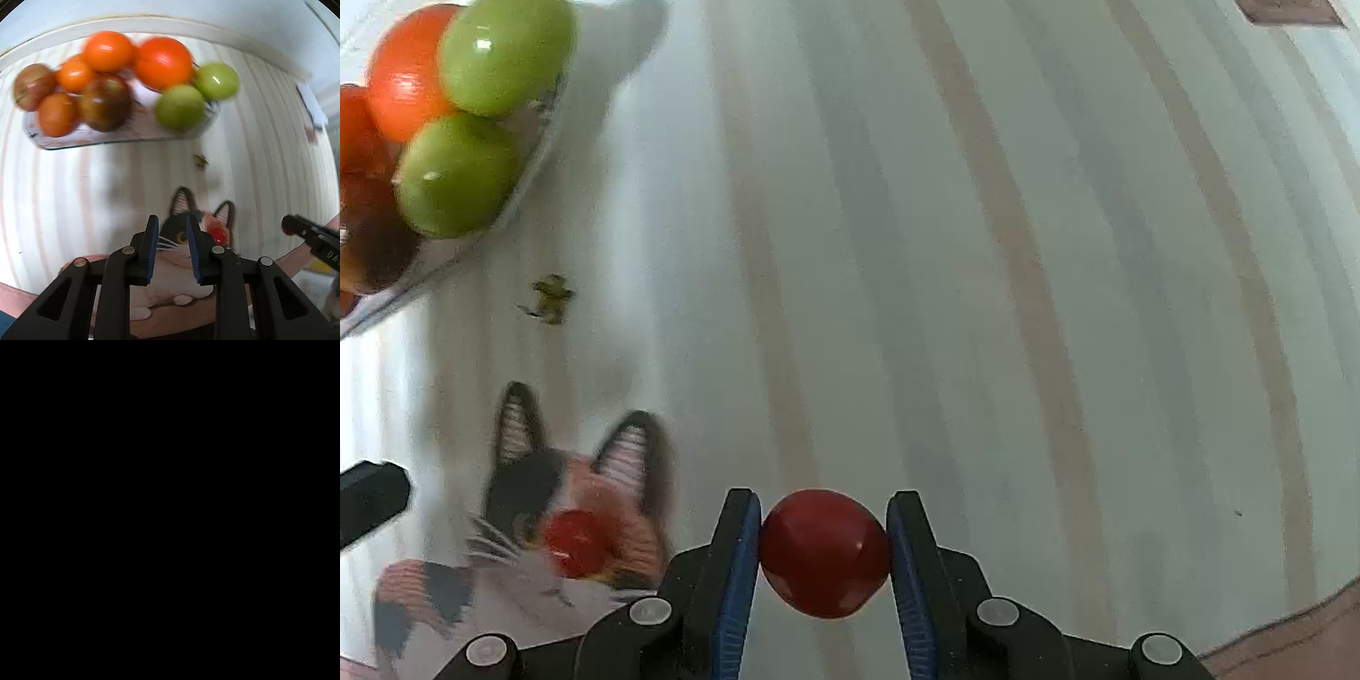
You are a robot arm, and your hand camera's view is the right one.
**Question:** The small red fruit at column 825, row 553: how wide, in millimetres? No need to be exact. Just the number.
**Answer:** 29

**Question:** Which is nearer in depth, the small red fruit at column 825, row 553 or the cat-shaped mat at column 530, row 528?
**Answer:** small red fruit

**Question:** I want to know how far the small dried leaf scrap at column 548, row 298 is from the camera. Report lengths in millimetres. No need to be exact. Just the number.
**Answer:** 211

